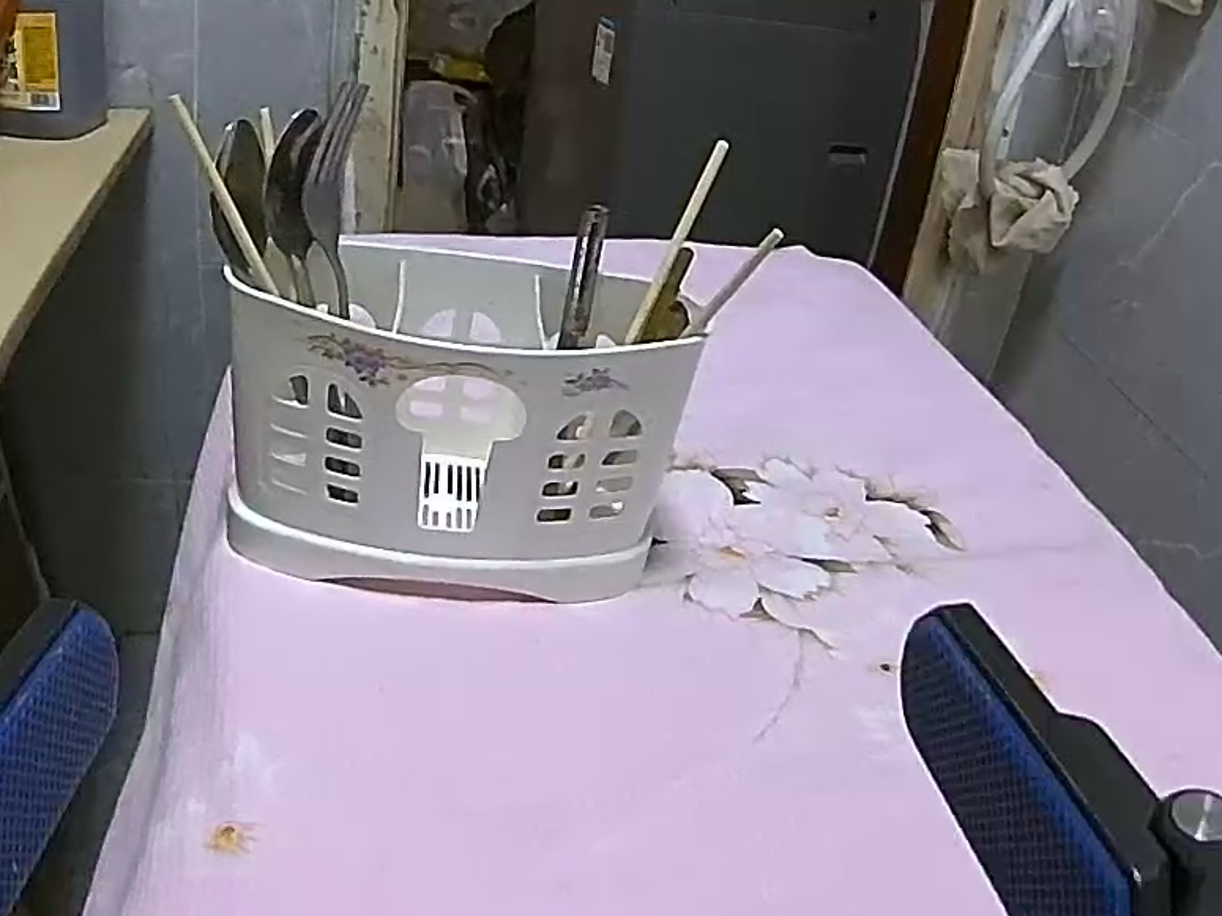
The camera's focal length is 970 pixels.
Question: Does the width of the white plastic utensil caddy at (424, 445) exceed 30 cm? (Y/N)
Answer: N

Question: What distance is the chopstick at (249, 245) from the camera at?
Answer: Depth: 35 cm.

